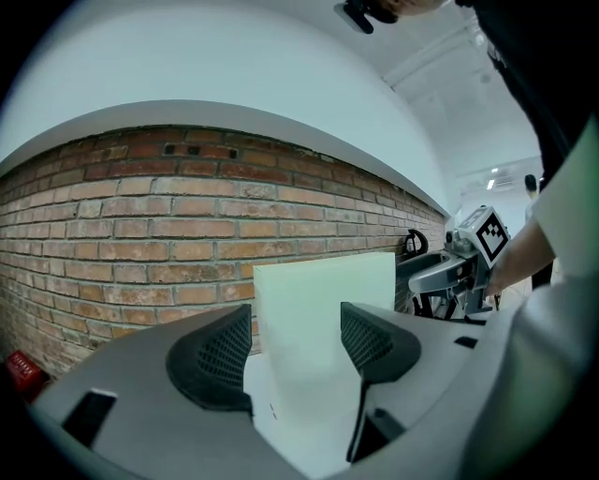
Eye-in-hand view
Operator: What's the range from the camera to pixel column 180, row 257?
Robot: about 303 millimeters
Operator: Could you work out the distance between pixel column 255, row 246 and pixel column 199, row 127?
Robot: about 423 millimeters
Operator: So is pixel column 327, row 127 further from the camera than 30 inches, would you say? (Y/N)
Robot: N
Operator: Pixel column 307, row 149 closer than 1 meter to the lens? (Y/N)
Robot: Y
